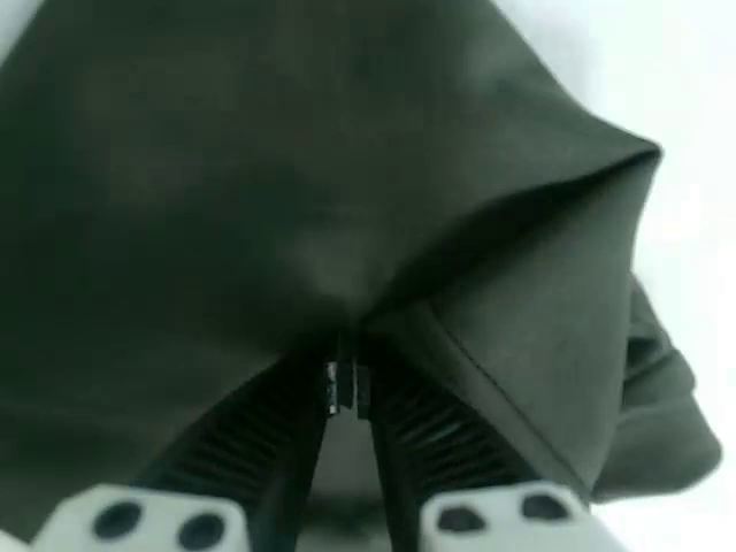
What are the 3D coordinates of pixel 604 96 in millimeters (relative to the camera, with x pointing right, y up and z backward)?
(51, 41, -118)

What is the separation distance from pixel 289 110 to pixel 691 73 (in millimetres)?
91

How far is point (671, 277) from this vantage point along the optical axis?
0.134m

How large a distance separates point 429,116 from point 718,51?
2.57 inches

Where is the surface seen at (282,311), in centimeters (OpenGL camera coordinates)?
(-2.5, -0.9, -13.2)

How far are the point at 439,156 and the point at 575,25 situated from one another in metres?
0.040

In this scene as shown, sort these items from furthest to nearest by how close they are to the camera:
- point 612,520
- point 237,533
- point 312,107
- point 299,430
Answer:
point 612,520
point 312,107
point 299,430
point 237,533

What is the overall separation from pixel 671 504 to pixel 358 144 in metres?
0.144

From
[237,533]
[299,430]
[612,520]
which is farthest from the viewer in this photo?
[612,520]

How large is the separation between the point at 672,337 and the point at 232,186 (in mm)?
120

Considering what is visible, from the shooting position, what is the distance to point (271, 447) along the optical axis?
89 mm

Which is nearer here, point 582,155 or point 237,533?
point 237,533

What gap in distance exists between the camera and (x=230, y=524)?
7.0cm

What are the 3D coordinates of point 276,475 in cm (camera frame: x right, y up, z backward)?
(-1.7, -3.2, -8.4)

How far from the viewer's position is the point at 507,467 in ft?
0.275

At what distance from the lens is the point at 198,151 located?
121 millimetres

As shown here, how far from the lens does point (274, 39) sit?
114 millimetres

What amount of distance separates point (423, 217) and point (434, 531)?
7.5 centimetres

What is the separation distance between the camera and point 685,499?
0.160 m

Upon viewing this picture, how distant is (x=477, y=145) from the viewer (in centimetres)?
12.1

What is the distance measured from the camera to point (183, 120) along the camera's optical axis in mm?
119

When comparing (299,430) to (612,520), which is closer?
(299,430)

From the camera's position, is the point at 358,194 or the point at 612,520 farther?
the point at 612,520
